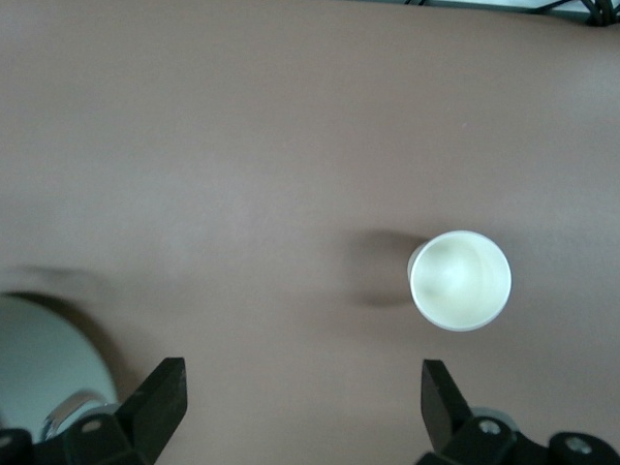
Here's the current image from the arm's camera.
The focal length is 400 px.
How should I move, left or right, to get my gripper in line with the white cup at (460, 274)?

Right, as far as I can tell.

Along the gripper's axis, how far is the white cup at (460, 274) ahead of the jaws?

About 21.5 centimetres, forward only.

